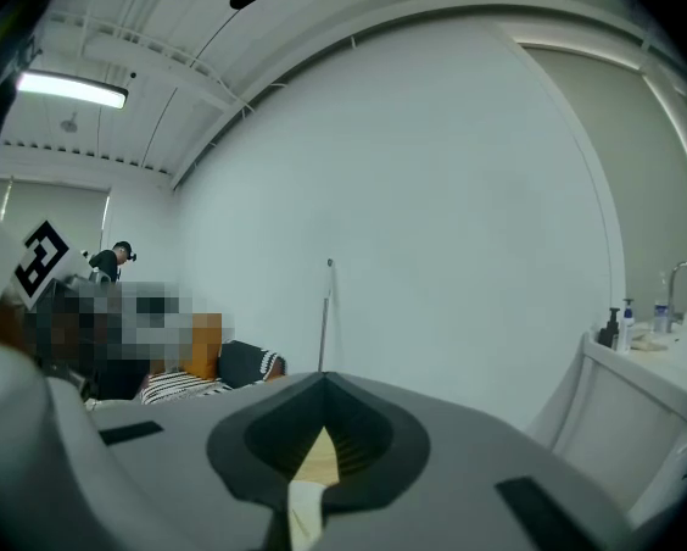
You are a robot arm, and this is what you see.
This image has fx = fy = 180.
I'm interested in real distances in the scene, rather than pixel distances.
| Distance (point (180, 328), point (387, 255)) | 1533 millimeters. |
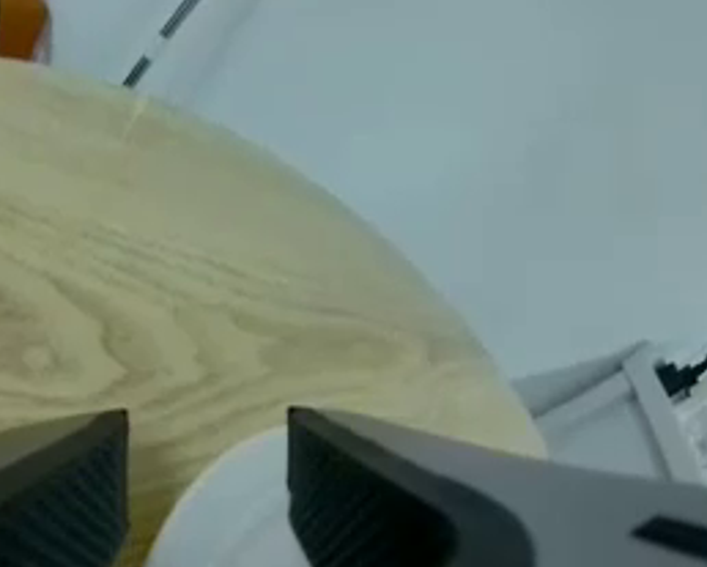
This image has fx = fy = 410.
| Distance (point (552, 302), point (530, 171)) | 258 millimeters. |
